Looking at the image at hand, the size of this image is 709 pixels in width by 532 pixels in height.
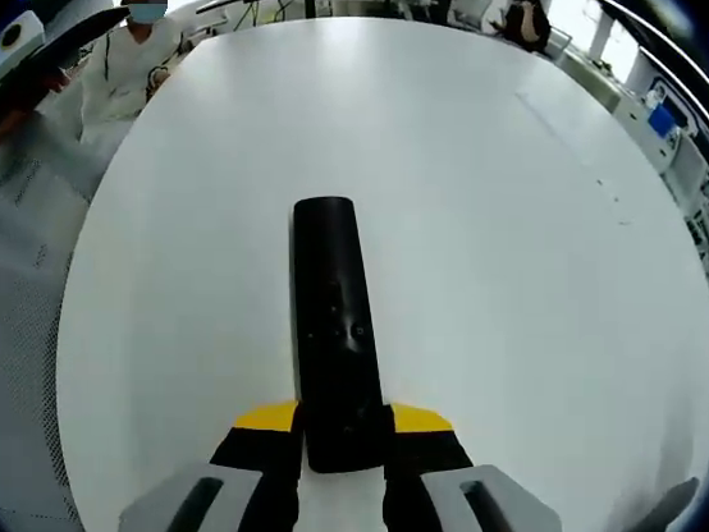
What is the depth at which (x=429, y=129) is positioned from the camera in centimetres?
22.7

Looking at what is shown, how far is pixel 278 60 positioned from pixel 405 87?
0.202 metres

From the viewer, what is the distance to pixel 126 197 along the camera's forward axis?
18.0cm

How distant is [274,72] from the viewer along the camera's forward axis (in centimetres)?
28.5

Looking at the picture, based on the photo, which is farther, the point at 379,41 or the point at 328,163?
the point at 379,41

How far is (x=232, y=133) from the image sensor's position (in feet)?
0.707

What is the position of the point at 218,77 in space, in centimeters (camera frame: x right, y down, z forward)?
(-19.6, -28.2, 28.9)

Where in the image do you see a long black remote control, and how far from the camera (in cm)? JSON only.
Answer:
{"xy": [333, 322], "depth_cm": 12.2}

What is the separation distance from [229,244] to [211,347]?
0.066 meters

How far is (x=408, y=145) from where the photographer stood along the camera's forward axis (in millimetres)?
213

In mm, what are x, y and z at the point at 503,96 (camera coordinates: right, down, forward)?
(222, -250, 295)

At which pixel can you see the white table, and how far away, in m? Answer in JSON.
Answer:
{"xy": [506, 241], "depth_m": 0.172}

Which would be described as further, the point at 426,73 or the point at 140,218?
the point at 426,73

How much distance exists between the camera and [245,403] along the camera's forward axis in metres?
0.119

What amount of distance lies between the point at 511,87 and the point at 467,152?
278 millimetres

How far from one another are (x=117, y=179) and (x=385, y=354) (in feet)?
1.003

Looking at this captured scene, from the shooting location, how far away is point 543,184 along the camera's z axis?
0.208m

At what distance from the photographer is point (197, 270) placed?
0.151 m

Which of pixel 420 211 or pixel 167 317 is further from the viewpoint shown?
pixel 420 211
